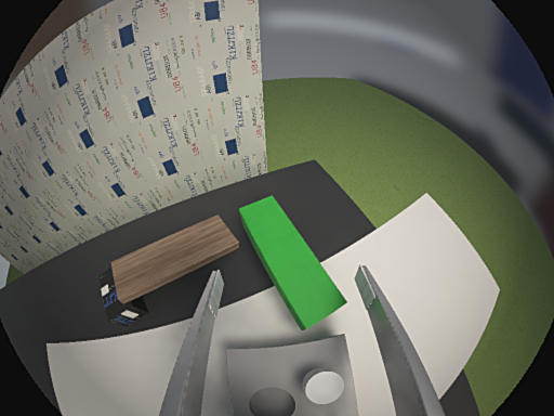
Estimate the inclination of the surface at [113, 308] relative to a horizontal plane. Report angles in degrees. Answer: 0 degrees
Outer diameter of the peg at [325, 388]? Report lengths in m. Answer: 0.025 meters
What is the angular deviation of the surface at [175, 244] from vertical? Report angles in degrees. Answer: 78 degrees
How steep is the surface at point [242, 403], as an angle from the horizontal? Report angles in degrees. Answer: 1 degree
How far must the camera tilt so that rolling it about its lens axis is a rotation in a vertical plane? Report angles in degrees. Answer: 50 degrees
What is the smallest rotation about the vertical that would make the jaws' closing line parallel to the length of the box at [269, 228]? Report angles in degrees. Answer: 63 degrees
